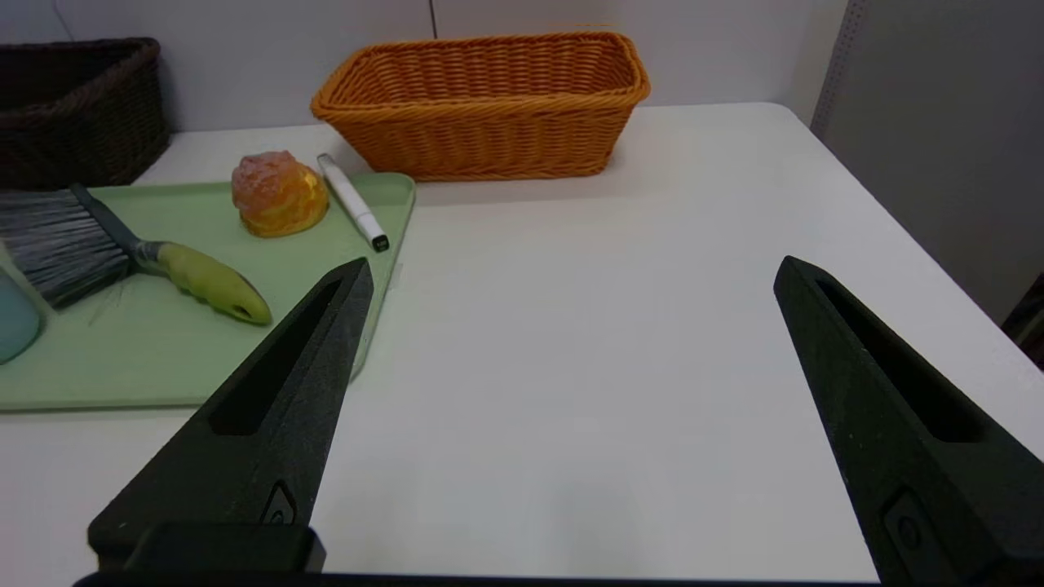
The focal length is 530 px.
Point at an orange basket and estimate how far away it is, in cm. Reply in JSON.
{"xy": [489, 102], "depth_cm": 42.7}
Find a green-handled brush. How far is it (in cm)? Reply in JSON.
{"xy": [196, 277], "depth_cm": 37.1}
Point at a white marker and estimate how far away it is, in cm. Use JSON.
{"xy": [352, 201], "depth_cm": 44.7}
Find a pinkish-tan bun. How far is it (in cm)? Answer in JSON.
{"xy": [279, 193], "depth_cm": 42.8}
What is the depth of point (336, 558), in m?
0.247
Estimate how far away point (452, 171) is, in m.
0.500
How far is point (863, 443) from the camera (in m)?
0.085
